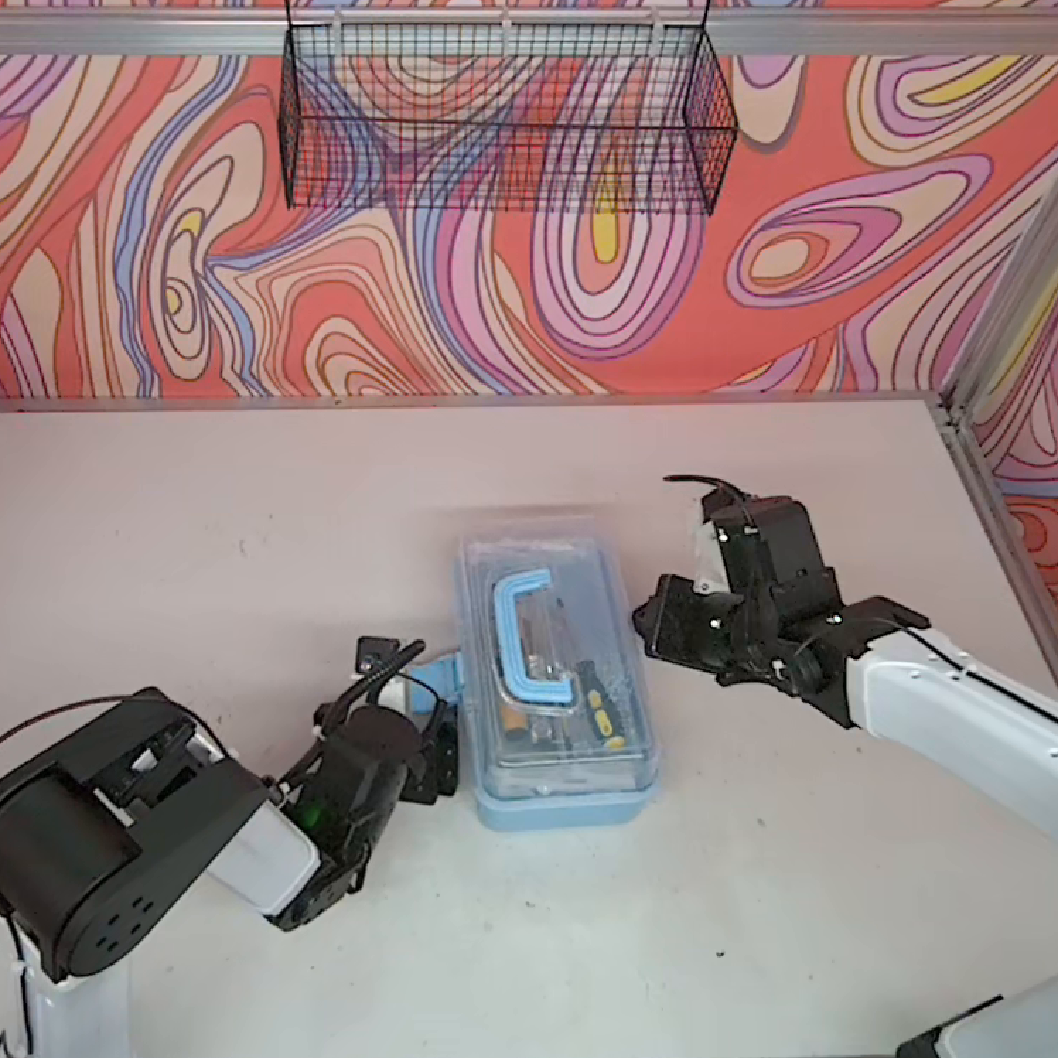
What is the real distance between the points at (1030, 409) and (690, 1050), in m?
0.798
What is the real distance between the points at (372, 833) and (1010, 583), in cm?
73.7
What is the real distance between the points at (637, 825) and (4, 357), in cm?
87.7
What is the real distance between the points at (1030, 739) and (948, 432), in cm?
81.5
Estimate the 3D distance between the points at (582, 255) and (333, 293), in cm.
28.0
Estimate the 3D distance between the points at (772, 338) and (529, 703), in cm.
60.2
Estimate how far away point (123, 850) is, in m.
0.498
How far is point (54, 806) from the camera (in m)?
0.509
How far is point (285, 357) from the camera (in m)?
1.227
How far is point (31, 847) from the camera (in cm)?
49.7
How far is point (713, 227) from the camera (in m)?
1.115
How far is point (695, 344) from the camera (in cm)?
123.5
